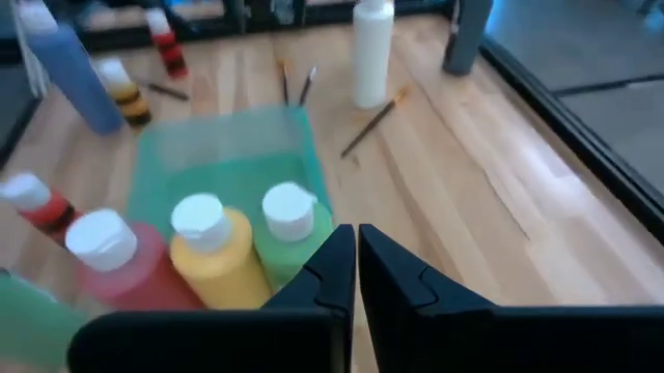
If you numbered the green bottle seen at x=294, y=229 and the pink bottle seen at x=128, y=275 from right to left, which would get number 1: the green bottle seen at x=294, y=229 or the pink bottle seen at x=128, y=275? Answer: The green bottle
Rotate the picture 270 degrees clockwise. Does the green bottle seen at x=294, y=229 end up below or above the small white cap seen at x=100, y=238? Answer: Above
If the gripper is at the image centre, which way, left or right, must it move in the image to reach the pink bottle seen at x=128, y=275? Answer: Left
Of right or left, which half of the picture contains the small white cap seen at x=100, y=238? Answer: Left
